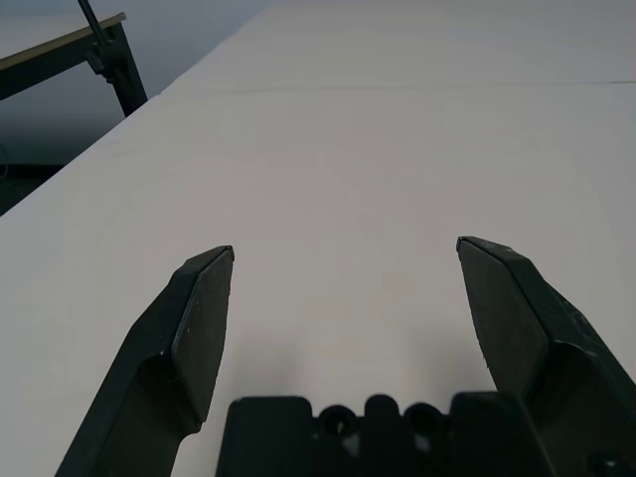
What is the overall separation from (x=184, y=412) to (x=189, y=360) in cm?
1.2

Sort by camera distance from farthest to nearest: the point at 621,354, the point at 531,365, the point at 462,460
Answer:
the point at 621,354 > the point at 531,365 > the point at 462,460

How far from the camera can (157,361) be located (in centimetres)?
7.7

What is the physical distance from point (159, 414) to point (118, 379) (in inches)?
0.52

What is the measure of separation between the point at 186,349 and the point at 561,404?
0.254ft

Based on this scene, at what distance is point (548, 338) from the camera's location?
0.076 metres

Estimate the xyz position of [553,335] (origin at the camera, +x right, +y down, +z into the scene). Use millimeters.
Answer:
(46, 18, 76)

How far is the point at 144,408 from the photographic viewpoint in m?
0.074

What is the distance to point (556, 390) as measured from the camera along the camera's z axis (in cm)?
7.9

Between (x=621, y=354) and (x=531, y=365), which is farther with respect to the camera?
(x=621, y=354)

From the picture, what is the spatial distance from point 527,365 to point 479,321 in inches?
1.07

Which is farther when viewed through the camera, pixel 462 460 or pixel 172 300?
pixel 172 300

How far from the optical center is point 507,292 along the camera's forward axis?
9.4 cm

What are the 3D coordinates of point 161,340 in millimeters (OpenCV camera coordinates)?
(-32, 20, 79)

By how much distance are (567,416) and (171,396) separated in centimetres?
8.0

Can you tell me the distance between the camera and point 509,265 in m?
0.097

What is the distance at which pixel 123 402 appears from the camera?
0.068 metres

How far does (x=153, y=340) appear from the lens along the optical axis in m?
0.079

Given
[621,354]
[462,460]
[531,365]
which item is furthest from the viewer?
[621,354]

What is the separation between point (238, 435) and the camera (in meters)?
0.062

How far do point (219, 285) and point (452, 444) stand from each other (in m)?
0.072

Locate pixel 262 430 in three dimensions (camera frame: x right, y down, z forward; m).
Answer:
(-0.009, 0.030, 0.063)
